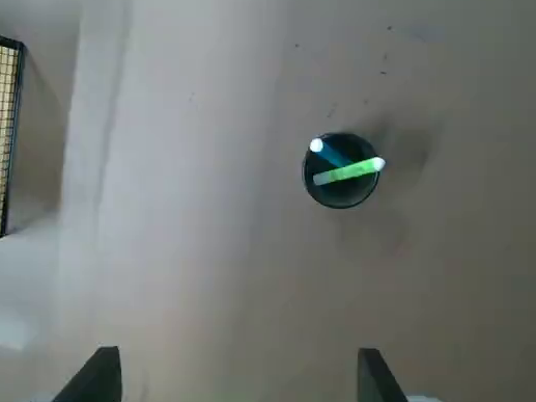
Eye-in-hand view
[request] Is 60 cm more than the distance from the fingertips to the blue marker @ (318, 146)?
[reply] Yep
[request] Horizontal alignment with the green marker @ (369, 166) requires moving which way, left or right?
[reply] Right
[request] wrist view, how much up or down to line the jaws with the green marker @ (369, 166)?
[reply] Up 6.9 cm
